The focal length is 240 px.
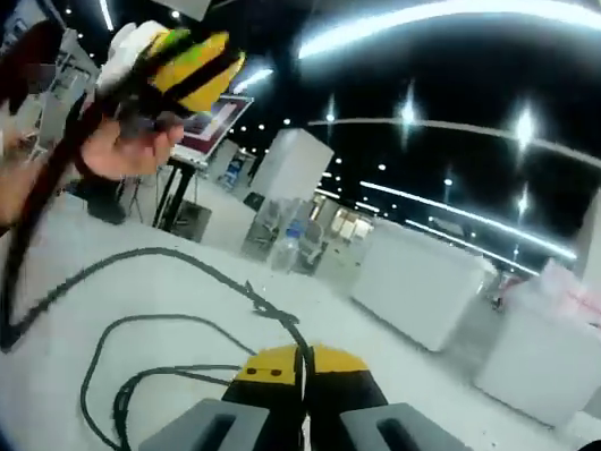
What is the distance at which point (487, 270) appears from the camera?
0.447 m

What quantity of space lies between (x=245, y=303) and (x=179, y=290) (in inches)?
4.76

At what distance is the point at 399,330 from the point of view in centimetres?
61.5

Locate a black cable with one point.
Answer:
(167,317)

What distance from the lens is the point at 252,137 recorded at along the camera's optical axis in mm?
5327

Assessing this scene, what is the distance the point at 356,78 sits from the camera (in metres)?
2.808

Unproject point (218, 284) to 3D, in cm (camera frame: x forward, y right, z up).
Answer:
(41.0, -15.0, -10.7)

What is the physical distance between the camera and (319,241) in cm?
333.4

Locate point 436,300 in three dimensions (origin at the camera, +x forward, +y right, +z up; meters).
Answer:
(0.526, 0.347, -0.194)

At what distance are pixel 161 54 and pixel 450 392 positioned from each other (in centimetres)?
58.2

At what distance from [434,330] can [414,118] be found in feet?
9.826

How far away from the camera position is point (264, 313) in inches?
15.48

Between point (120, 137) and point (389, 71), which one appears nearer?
point (120, 137)

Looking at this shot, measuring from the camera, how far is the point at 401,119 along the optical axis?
285.8 cm

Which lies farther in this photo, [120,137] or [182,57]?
[120,137]

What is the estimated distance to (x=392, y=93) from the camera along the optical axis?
2.673m

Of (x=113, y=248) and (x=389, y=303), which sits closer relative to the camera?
(x=113, y=248)

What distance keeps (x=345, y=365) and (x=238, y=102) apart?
775 mm

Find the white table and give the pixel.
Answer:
[41,410]
